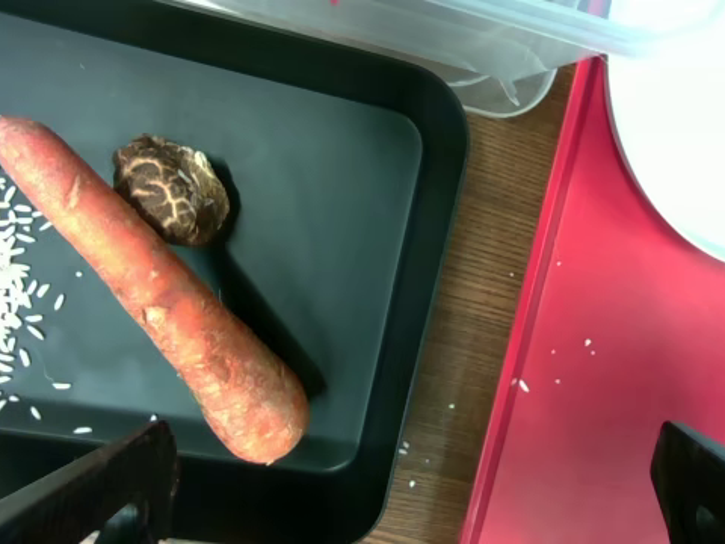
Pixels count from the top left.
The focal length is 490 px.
left/right shift for the carrot stick at pixel (245, 387) (centimeters; use signs: + is left): 6.3
